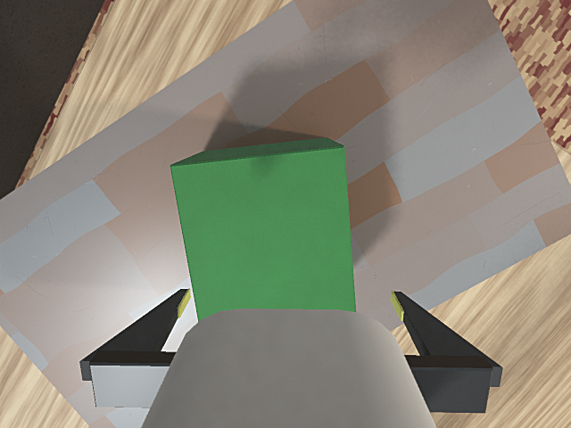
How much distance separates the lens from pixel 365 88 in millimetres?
269

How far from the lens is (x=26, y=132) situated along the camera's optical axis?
0.886m

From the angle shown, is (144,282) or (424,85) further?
(144,282)

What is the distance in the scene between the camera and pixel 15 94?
0.780 m

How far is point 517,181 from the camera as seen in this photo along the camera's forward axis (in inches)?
11.21

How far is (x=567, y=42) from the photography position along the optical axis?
0.900 meters

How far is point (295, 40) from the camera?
0.857 feet

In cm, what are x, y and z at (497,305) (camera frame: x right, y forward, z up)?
(16.8, 30.9, -7.3)

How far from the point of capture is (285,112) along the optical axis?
0.272 meters

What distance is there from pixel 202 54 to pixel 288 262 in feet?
0.510

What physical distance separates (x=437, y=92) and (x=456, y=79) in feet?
0.048

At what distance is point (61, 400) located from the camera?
329 millimetres

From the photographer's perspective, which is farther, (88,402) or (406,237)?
(88,402)

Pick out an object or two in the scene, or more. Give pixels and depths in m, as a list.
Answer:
- box (267, 226): 0.205 m

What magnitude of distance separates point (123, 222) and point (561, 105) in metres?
1.048

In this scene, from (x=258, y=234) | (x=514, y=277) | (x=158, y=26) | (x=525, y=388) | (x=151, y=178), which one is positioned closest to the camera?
(x=258, y=234)

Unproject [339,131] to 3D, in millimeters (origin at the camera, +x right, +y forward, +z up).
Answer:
(38, 276, 58)

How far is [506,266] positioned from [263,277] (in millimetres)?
203
